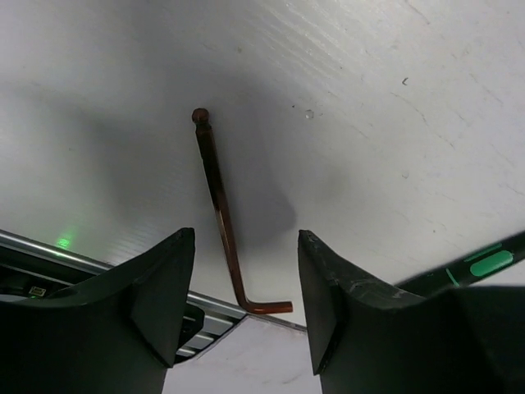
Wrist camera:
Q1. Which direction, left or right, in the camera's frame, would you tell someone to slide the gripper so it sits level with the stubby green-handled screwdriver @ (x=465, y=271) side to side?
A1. right

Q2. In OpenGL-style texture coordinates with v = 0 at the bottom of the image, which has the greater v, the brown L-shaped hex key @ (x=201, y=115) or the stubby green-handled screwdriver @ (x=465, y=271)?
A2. the brown L-shaped hex key

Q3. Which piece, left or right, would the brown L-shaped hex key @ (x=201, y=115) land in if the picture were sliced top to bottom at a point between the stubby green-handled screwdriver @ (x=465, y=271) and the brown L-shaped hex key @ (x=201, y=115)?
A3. left

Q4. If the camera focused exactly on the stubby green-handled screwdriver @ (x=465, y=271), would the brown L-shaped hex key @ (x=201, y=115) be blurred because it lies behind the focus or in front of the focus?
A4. in front of the focus

